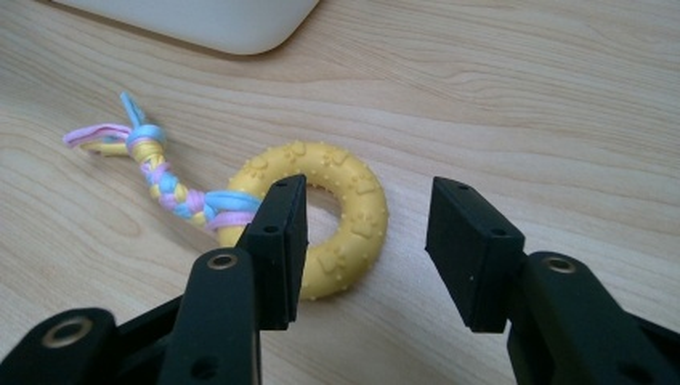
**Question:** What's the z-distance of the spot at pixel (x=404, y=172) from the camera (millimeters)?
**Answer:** 167 millimeters

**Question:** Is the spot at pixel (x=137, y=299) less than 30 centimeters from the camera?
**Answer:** yep

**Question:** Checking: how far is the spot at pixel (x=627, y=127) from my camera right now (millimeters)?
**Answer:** 175 millimeters

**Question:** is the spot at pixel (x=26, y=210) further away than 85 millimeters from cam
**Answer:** yep

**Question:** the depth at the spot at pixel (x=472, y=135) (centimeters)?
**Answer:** 18 centimeters

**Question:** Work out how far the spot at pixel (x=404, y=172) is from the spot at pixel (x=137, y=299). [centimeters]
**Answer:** 13 centimeters

